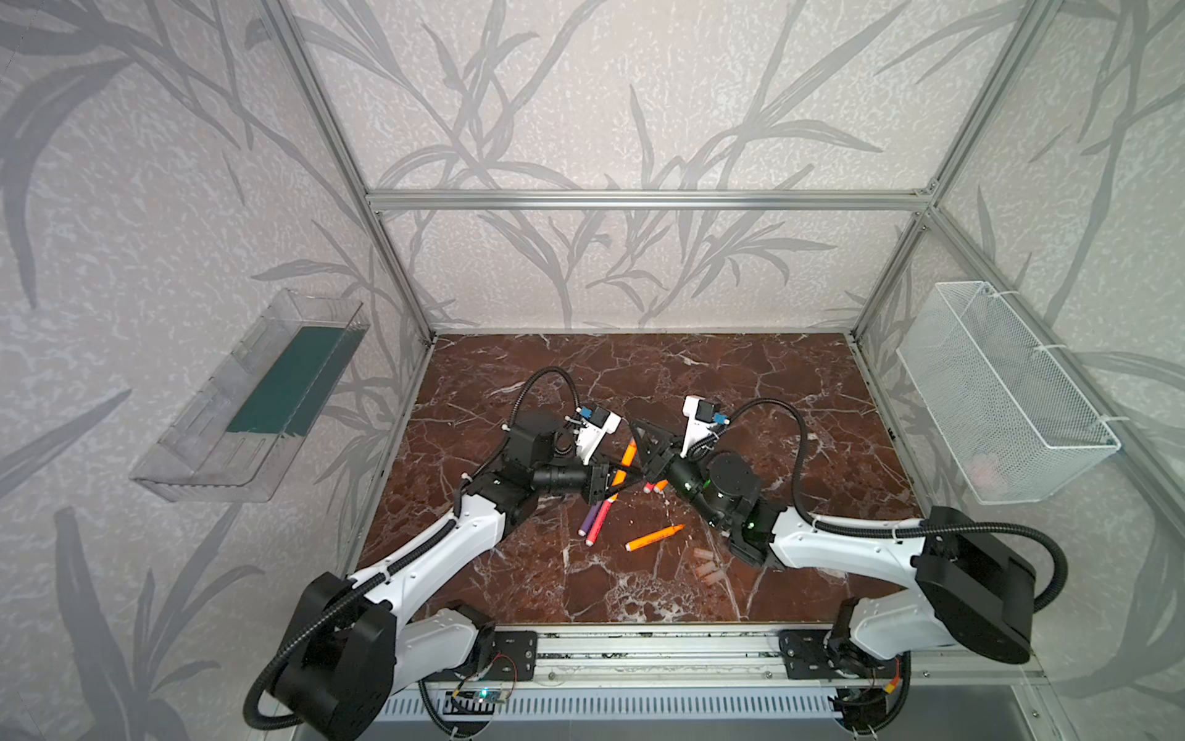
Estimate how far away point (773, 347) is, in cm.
121.5
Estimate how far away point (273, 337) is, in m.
0.74
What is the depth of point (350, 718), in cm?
40.4
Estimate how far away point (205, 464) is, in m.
0.62
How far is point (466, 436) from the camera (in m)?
1.03
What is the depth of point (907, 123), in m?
0.87
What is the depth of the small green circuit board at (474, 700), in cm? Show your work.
Real size ≈ 9.5 cm
Edges: (444, 700), (505, 700)
Apparent size = 505 - 444 = 61 px
Focal length ≈ 450 px
Depth = focal length * real size / apparent size = 450 * 9.5 / 61 = 70.1 cm
